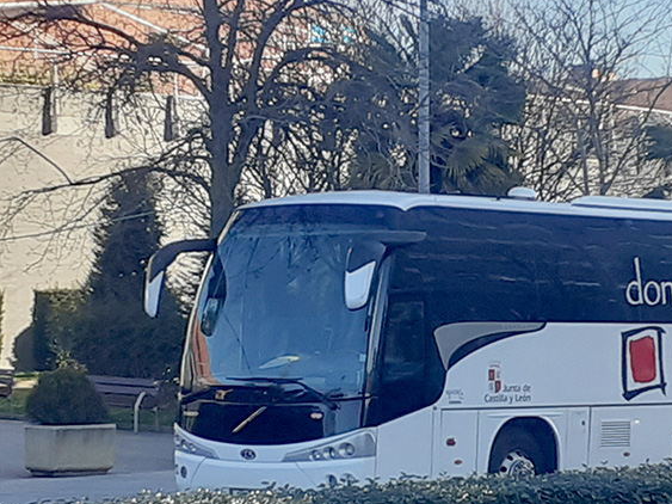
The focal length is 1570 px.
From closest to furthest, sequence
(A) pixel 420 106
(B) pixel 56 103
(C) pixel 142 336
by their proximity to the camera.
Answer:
1. (A) pixel 420 106
2. (C) pixel 142 336
3. (B) pixel 56 103

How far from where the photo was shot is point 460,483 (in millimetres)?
9450

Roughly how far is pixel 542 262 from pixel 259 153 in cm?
768

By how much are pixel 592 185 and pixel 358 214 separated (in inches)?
608

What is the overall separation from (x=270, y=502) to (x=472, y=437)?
22.5 ft

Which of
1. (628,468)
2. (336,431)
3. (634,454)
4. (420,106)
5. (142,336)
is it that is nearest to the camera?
(628,468)

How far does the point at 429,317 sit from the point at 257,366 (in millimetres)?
1699

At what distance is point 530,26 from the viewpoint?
30136 mm

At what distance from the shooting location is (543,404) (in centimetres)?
1575

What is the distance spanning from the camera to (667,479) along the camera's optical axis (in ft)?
33.4

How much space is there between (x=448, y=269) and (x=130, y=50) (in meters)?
7.53

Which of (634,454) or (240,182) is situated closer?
(634,454)

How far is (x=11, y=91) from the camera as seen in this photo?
1459 inches

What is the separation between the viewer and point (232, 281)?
15.1 metres

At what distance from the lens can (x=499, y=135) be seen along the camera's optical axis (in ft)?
92.5

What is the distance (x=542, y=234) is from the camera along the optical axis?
16330 mm

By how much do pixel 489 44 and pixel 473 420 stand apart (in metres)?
14.0

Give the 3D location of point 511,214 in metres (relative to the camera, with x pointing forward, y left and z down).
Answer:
(16.20, -1.81, -0.39)

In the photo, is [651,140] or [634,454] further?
[651,140]

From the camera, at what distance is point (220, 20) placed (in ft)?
68.1

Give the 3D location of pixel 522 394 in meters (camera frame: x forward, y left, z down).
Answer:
(15.56, -1.84, 1.41)

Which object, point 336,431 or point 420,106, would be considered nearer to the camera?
point 336,431

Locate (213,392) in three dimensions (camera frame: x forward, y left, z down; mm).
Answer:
(14580, 1138, 1298)
